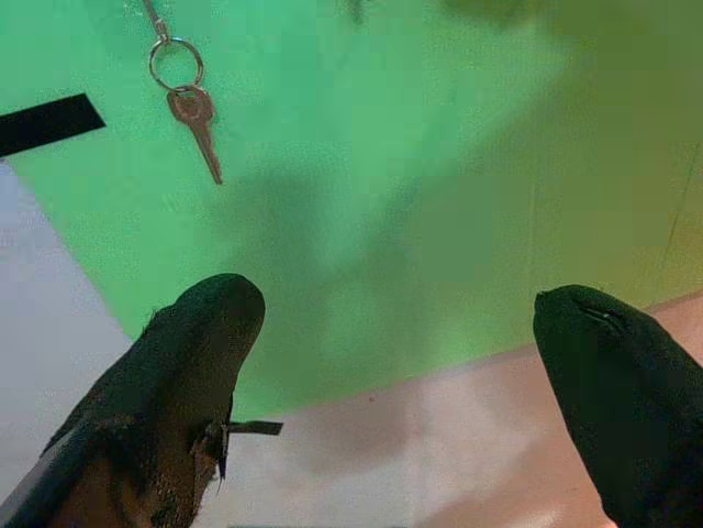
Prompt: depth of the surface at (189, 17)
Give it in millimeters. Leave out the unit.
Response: 191

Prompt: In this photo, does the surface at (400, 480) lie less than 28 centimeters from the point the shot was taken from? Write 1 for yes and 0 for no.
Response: 0

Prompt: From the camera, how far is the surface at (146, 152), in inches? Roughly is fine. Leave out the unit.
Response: 9

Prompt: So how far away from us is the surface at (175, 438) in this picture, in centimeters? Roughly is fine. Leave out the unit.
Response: 6

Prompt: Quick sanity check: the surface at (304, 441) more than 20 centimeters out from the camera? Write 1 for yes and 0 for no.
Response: 1

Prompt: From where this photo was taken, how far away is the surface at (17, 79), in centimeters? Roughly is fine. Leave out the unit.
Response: 19

